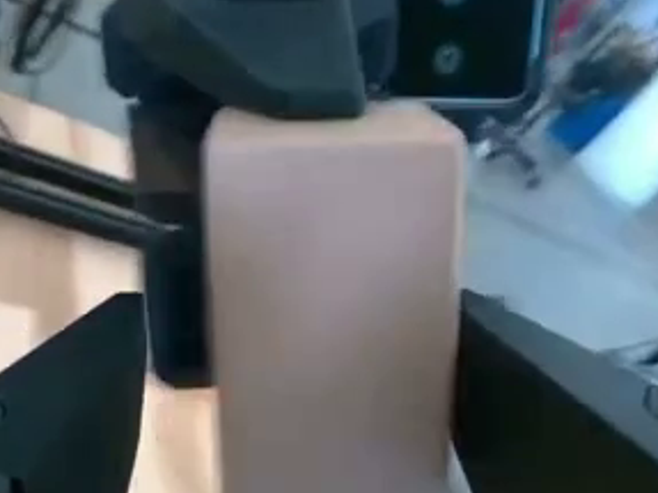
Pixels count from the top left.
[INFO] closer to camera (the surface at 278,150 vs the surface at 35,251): the surface at 278,150
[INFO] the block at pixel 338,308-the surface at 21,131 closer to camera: the block at pixel 338,308
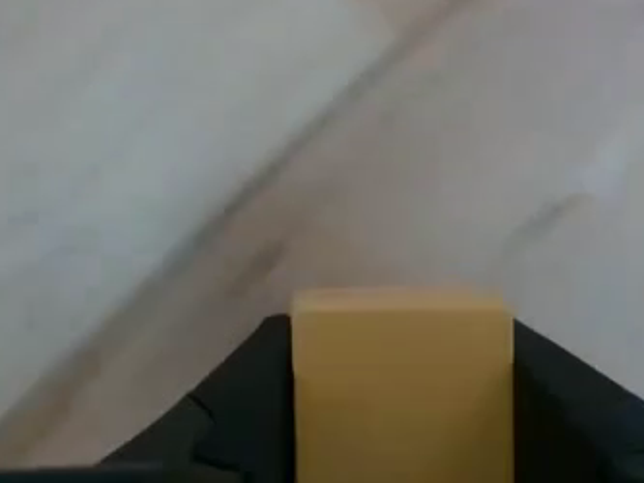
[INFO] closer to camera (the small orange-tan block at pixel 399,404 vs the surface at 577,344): the small orange-tan block at pixel 399,404
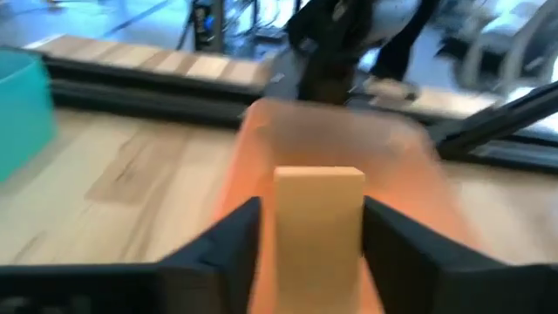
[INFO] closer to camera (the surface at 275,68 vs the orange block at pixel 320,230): the orange block at pixel 320,230
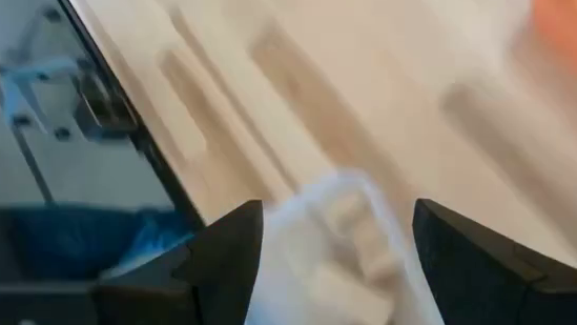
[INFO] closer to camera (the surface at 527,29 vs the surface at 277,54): the surface at 527,29
